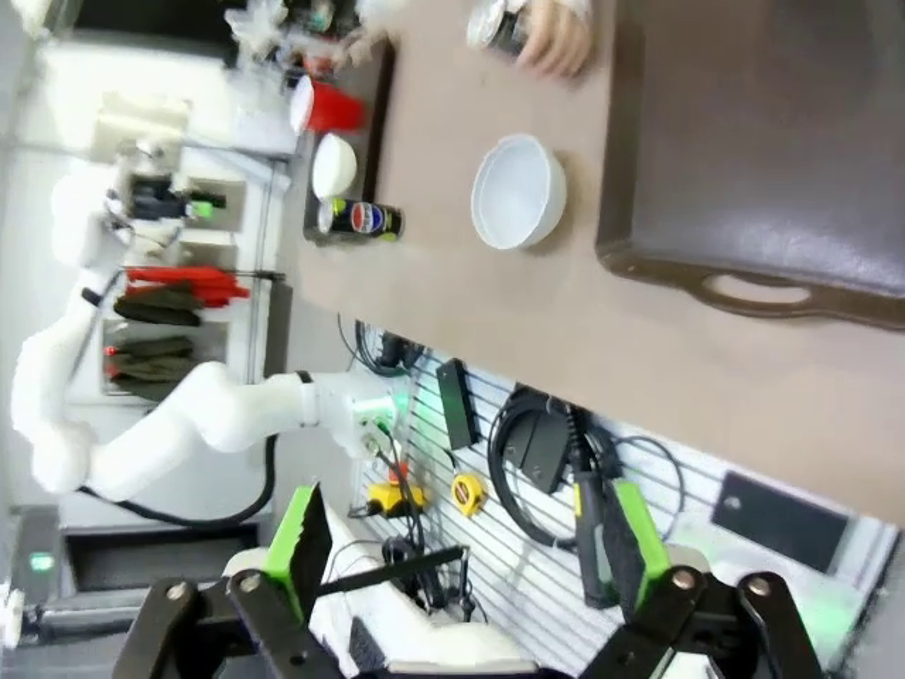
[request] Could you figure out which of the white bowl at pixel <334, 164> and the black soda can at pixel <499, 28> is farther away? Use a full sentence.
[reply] Checking the white bowl at pixel <334, 164> against the black soda can at pixel <499, 28>, the farther from the camera turns out to be the white bowl.
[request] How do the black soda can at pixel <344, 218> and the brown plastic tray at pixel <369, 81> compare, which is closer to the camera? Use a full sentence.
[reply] When the black soda can at pixel <344, 218> and the brown plastic tray at pixel <369, 81> are compared by distance to the camera, the closer is the black soda can.
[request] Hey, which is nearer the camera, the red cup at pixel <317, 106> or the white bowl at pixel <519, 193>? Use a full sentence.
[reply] Between the red cup at pixel <317, 106> and the white bowl at pixel <519, 193>, the one that comes first in depth is the white bowl.
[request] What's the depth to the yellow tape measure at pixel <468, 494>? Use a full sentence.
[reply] The camera sees the yellow tape measure at pixel <468, 494> at a depth of 32 in.
